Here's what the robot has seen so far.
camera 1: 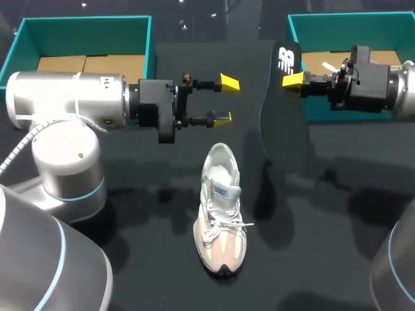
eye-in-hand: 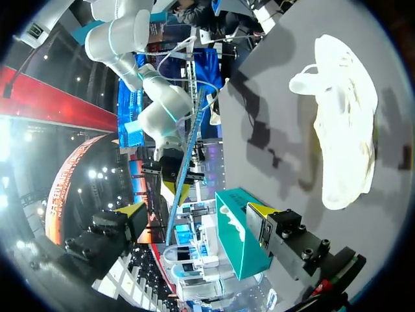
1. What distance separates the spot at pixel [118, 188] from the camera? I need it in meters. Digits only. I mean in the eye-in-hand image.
5.46
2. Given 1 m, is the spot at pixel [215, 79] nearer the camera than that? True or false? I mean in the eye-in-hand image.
False.
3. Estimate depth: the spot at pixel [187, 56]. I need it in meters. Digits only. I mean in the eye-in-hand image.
2.04
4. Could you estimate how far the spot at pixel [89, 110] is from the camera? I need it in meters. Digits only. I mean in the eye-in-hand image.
3.17
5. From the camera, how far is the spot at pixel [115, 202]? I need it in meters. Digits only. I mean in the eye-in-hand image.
5.13
